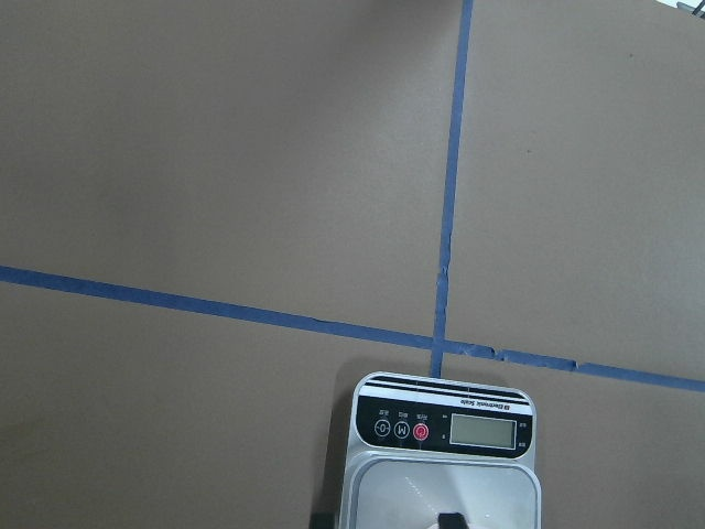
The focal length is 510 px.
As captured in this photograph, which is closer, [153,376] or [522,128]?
[153,376]

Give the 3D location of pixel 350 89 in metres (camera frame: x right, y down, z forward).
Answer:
(-0.002, -0.148, 0.427)

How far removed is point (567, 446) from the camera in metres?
0.42

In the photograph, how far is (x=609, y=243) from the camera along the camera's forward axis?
1.546 feet

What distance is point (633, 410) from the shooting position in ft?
1.46

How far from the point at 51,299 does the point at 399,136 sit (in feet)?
0.94

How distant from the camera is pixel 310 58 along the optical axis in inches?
16.62

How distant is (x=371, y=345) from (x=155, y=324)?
0.514ft

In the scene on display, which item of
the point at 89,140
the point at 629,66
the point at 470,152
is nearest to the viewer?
the point at 89,140

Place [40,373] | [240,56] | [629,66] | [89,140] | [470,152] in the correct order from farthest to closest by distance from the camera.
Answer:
[629,66]
[470,152]
[240,56]
[89,140]
[40,373]

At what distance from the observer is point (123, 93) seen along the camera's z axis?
376mm

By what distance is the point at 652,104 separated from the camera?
51.6 cm

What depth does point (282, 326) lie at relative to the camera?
37.7cm

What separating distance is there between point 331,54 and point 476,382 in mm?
295

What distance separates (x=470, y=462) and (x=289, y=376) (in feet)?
0.47

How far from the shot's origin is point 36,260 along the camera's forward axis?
1.118ft

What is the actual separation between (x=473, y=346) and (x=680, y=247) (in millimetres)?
246

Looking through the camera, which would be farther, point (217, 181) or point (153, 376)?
point (217, 181)

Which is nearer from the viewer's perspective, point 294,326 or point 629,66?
point 294,326

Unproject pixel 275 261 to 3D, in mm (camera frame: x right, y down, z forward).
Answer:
(-58, -4, 384)

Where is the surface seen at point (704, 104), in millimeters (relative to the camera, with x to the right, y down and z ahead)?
(370, -172, 537)

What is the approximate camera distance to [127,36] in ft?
1.26

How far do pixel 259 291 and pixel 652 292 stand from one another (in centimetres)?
36.0
